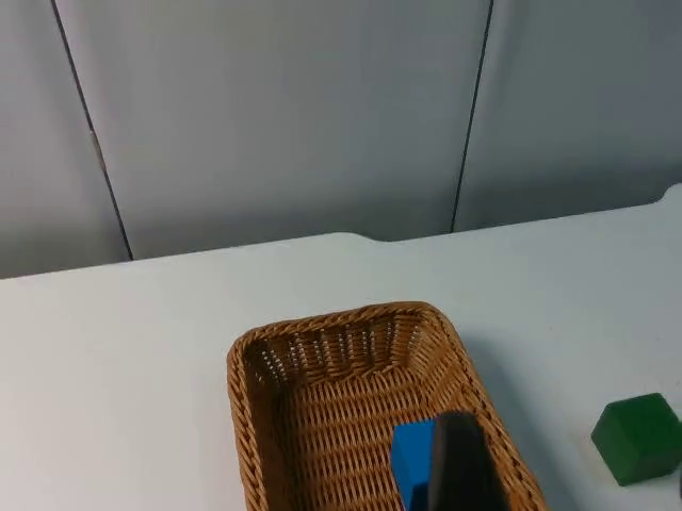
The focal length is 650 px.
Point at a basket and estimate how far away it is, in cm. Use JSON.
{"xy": [342, 319], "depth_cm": 58.0}
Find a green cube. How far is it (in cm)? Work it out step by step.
Position in the image: (639, 437)
Edge pixels: (628, 399), (648, 478)
Size in pixels = √((648 - 628)² + (478 - 399)²) = 81 px
True size ≈ 6.4 cm
Distance from the camera = focal length · true size / size in pixels = 650 · 6.4 / 81 = 51.4 cm
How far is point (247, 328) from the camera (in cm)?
65.6
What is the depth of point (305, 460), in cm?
54.1
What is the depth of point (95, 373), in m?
0.62
